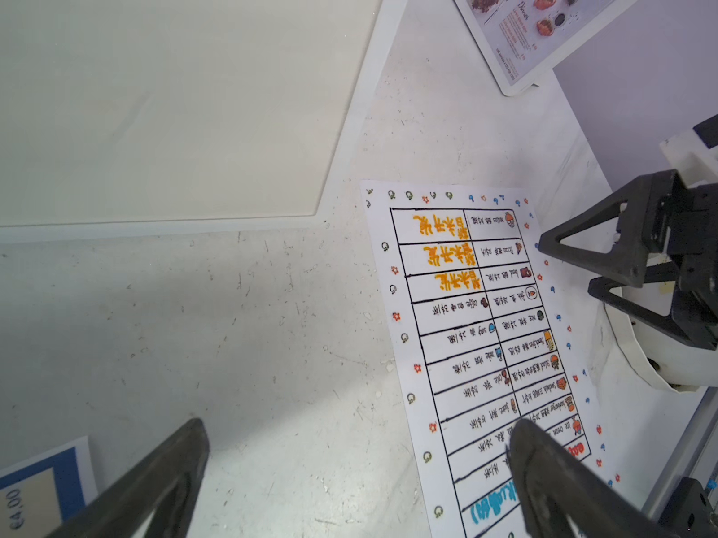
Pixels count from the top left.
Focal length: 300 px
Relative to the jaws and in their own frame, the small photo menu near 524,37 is 0.180 m to the right, 0.149 m up and 0.348 m forward.
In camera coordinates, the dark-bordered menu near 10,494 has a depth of 0.120 m.
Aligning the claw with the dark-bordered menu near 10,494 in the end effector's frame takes 0.141 m to the left and 0.043 m down.
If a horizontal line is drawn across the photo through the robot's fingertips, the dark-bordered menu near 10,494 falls below it.
